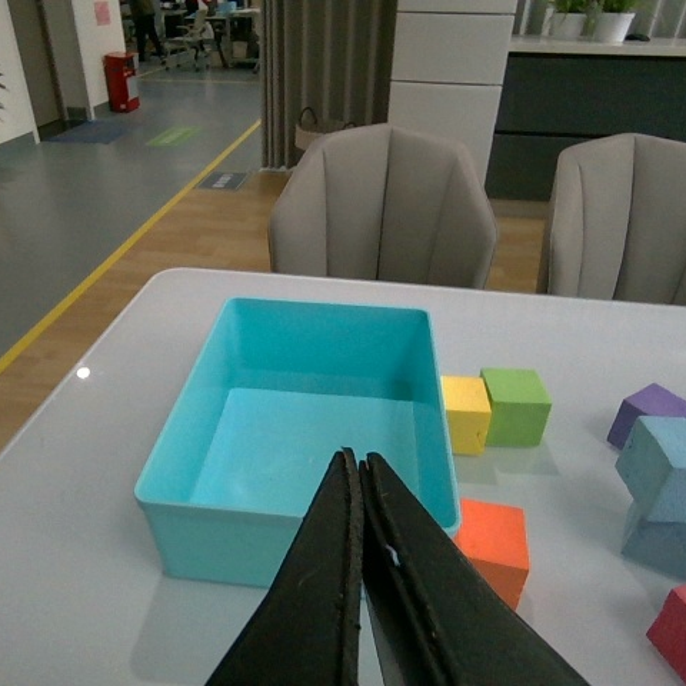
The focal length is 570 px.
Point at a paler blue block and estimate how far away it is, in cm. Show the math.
Pixel: (682, 472)
Opposite edges: (679, 520), (684, 419)
Apparent size = sqrt((684 - 679)^2 + (520 - 419)^2) = 101 px
True size: about 8.2 cm
Distance from the camera = focal length * true size / apparent size = 570 * 8.2 / 101 = 46.3 cm
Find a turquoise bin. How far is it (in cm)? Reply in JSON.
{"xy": [295, 382], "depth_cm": 71.3}
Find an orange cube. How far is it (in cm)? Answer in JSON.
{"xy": [492, 539], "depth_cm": 44.2}
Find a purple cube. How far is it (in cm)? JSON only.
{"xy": [653, 400], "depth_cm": 59.0}
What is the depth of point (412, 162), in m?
1.02
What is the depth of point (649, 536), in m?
0.48
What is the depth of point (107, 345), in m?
0.81
